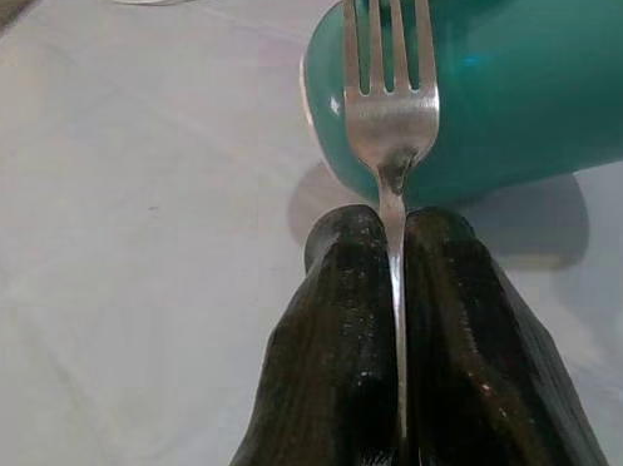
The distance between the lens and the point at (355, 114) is 11.2 centimeters.
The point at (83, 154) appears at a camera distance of 27.2 centimeters.
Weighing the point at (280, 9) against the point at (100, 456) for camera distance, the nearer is the point at (100, 456).
